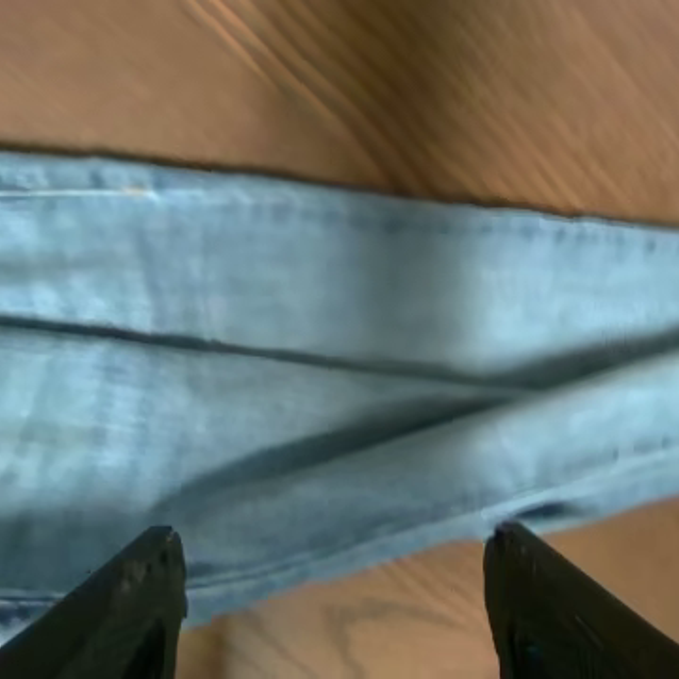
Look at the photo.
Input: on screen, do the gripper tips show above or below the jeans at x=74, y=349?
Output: below
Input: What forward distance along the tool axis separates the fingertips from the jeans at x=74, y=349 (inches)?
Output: around 7.6 in
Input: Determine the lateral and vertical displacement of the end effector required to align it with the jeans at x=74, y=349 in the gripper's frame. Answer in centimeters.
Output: 12.7 cm left, then 6.3 cm down
